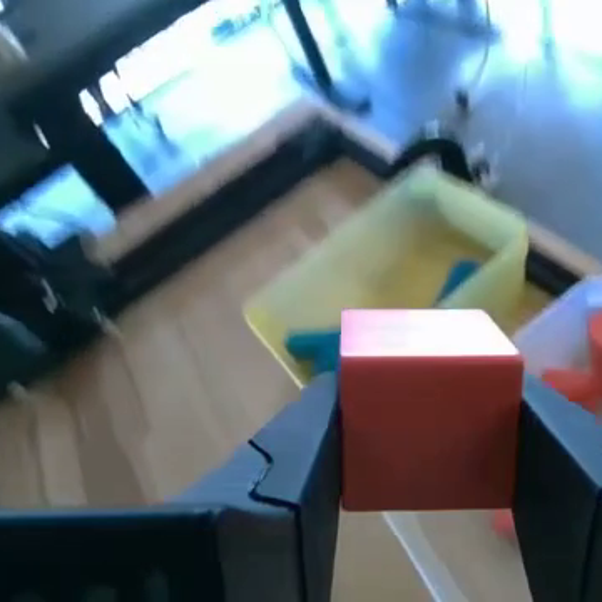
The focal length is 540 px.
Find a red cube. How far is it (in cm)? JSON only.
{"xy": [428, 407], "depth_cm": 8.9}
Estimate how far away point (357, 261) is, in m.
0.442
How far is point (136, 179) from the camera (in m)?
0.901
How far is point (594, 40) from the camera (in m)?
2.164
